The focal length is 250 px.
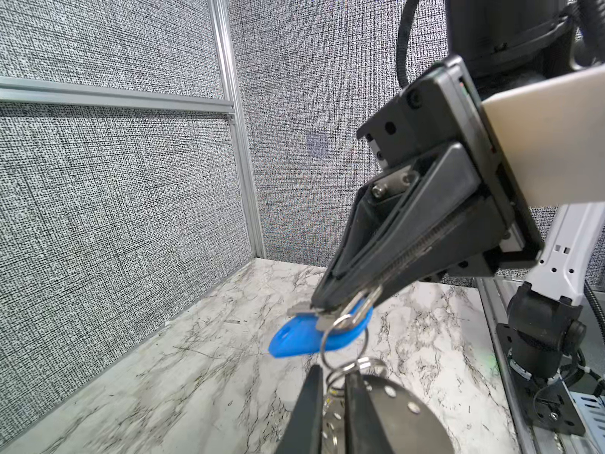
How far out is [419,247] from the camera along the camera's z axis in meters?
0.096

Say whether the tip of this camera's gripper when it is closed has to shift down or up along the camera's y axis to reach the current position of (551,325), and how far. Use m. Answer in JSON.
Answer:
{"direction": "down", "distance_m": 0.079}

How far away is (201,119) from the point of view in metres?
0.756

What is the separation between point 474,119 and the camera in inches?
3.93

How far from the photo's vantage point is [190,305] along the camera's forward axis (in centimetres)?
72.5

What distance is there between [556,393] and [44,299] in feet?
2.820

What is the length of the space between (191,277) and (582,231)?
83.6 centimetres

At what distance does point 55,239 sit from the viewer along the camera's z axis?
1.663 ft

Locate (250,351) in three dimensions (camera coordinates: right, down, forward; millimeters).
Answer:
(-102, 238, 526)

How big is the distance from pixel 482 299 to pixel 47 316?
893 millimetres

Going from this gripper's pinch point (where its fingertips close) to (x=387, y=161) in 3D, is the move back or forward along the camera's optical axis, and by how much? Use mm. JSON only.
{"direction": "forward", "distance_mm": 51}

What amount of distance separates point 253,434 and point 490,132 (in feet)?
1.491

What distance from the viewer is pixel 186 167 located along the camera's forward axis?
0.727 metres

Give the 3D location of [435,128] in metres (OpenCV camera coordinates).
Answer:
(0.057, -0.039, 0.103)

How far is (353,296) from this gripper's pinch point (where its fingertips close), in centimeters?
3.0

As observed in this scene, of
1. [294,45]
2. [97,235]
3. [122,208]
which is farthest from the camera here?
[294,45]

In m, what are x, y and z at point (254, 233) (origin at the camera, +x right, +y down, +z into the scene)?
(-0.170, 0.025, 0.966)

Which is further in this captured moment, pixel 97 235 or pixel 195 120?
pixel 195 120

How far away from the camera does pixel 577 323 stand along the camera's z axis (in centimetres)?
31.7

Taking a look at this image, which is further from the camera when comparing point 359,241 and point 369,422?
point 359,241

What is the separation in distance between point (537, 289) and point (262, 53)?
835 mm

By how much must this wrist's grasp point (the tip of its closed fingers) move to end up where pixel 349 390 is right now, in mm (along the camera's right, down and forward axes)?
(4, -6, -17)

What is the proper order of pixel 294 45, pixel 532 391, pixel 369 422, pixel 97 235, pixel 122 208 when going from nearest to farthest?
1. pixel 369 422
2. pixel 532 391
3. pixel 97 235
4. pixel 122 208
5. pixel 294 45

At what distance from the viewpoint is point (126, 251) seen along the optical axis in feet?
1.997

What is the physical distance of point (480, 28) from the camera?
0.134 metres

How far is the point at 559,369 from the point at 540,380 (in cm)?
6.9

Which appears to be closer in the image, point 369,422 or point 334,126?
point 369,422
